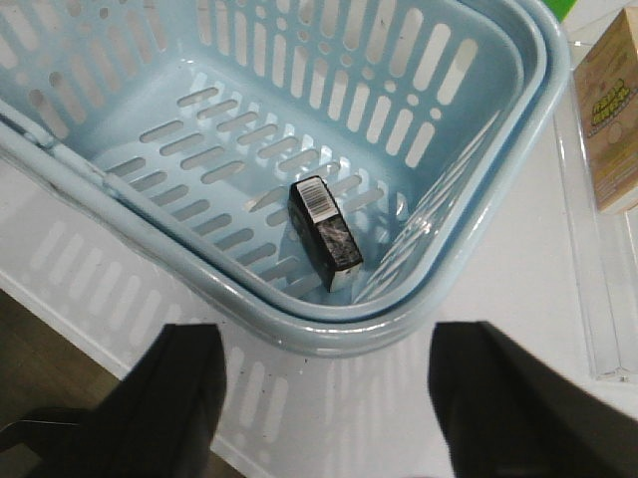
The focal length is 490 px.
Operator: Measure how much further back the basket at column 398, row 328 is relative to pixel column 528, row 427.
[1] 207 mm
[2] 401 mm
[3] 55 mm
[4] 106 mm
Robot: 4
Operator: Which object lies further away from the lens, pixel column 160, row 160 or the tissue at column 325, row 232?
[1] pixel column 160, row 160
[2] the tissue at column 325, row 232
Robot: 1
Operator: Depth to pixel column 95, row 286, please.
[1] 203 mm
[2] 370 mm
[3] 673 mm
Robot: 2
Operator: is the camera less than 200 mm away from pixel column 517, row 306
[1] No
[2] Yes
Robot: 1
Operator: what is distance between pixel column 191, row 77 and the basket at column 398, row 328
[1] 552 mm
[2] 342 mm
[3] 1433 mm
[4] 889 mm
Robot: 2
